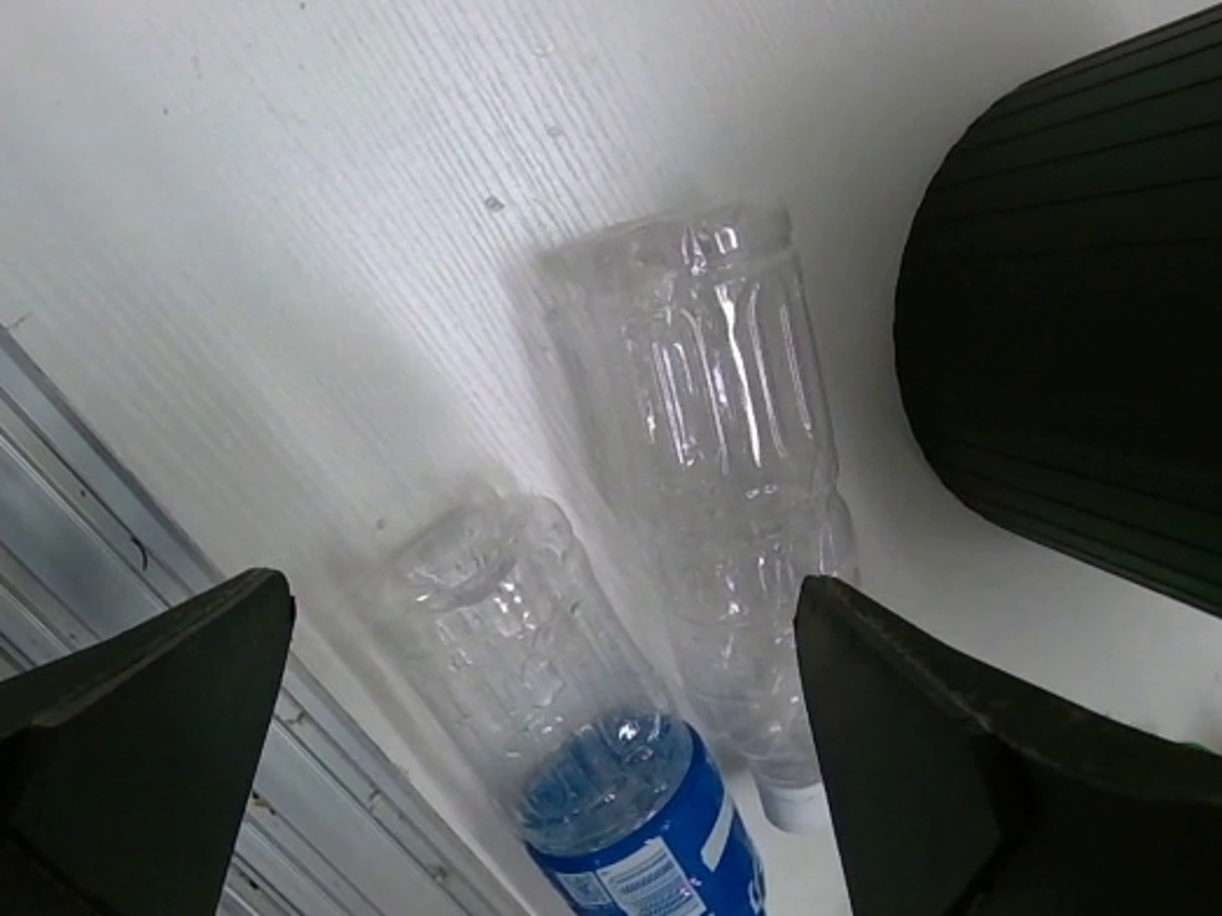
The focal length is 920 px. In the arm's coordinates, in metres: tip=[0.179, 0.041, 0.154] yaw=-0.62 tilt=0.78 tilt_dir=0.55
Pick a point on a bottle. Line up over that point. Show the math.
Bottle: pixel (524, 662)
Going straight down, the gripper lands at: (388, 466)
Gap right in the picture ≈ 0.043 m
Gap up in the picture ≈ -0.069 m
Picture right, in the arm's axes = (cos(yaw), sin(yaw)) = (cos(-0.62), sin(-0.62)) = (0.814, -0.581)
Picture up, in the arm's axes = (-sin(yaw), cos(yaw)) = (0.581, 0.814)
Move = gap right × picture right + gap up × picture up = 0.043 × (0.814, -0.581) + (-0.069) × (0.581, 0.814) = (-0.005, -0.081) m
Goal = tip + move = (0.179, 0.041) + (-0.005, -0.081) = (0.174, -0.040) m
Length of the move = √((-0.005)² + (-0.081)²) = 0.081 m
Lined up already (within 0.02 m)? 0.081 ≥ 0.02, so no
